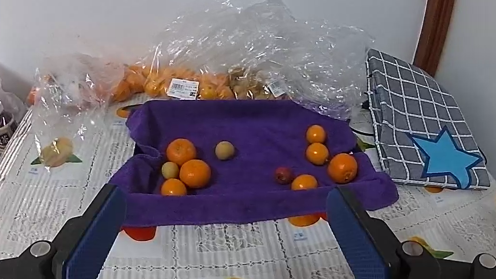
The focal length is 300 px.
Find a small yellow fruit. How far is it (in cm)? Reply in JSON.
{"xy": [224, 151], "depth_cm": 41.7}
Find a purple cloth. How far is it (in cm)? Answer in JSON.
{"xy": [267, 132], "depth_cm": 48.2}
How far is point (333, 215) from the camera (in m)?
0.106
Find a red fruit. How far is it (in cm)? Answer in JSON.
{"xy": [282, 175], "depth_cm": 38.3}
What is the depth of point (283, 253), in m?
0.305
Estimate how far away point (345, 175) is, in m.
0.373
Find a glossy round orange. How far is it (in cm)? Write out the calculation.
Pixel: (195, 173)
Endpoints: (184, 163), (206, 184)
Span in pixels = √((206 − 184)² + (184 − 163)²) = 30 px
Actual span ≈ 3.9 cm
Depth = focal length × actual span ÷ span in pixels = 300 × 3.9 ÷ 30 = 39.0 cm
